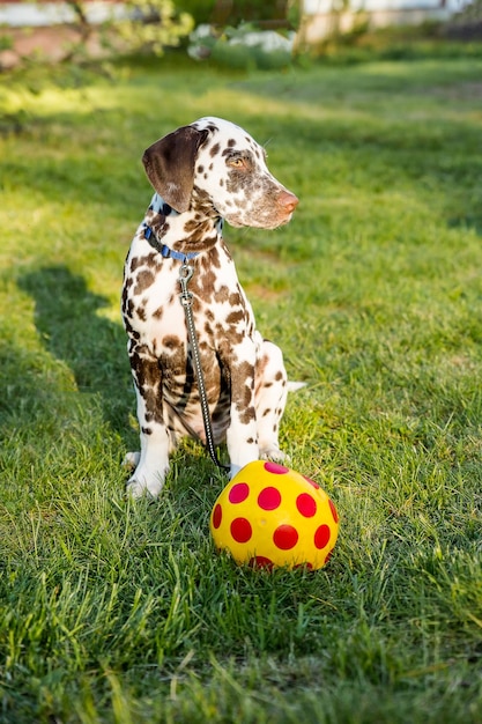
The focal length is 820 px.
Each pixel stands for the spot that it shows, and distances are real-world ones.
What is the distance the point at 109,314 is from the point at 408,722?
13.6 ft

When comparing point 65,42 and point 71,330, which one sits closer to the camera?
point 71,330

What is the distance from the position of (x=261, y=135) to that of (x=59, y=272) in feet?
20.7

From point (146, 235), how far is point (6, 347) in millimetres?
2161

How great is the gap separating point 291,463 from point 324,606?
105 centimetres

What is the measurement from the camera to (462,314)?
5605 millimetres

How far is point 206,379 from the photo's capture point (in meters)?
3.62

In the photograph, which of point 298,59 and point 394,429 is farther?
point 298,59

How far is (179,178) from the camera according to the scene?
3316 mm

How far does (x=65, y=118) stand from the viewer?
44.1 ft

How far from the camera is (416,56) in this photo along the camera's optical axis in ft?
84.5

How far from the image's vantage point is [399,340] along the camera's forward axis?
5.23m

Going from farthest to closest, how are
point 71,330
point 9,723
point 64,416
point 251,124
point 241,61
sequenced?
point 251,124 → point 241,61 → point 71,330 → point 64,416 → point 9,723

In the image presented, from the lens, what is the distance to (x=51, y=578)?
9.71ft

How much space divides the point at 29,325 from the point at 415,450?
9.72ft

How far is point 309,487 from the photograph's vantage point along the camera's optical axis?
3043 mm

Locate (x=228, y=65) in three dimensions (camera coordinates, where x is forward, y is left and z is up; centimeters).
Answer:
(748, 12, 269)

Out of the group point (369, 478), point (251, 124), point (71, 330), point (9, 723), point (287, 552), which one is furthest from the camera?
point (251, 124)

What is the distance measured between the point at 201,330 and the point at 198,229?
420 mm

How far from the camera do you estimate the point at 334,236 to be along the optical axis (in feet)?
24.5

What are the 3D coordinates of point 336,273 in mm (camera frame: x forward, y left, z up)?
(6531, -761, 701)

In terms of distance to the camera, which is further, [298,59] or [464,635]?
[298,59]

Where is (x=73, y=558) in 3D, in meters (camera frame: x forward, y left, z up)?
(3.12, 0.63, -0.74)
